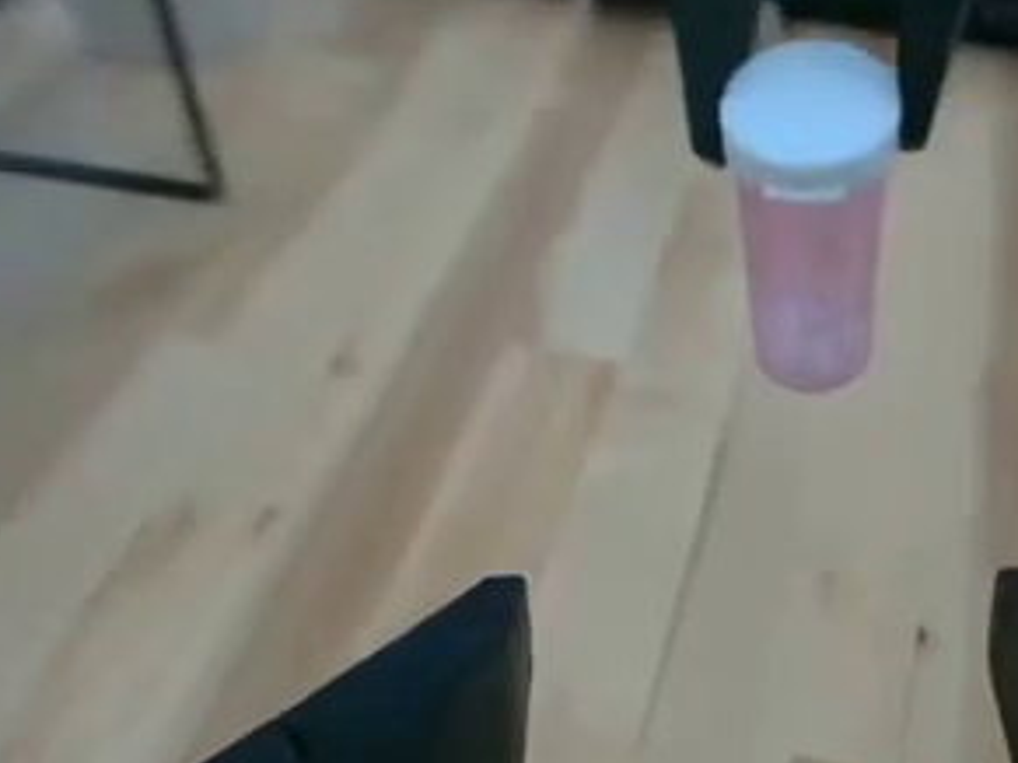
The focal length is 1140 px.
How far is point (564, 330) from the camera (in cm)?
44.6
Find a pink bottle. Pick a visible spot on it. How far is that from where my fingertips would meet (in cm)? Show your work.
Where the fingertips would meet: at (760, 625), depth ≈ 11.0 cm
Pink bottle: at (809, 103), depth ≈ 16.6 cm
Ahead = object depth - fingertip depth = 16.6 - 11.0 = 5.6 cm
Right of the fingertips ≈ 1.3 cm
Down from the fingertips ≈ -6.7 cm
Total distance = sqrt(ahead^2 + right^2 + down^2) = sqrt(5.6^2 + 1.3^2 + (-6.7)^2) = 8.8 cm
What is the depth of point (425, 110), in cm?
55.7
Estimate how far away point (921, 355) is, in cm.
44.4
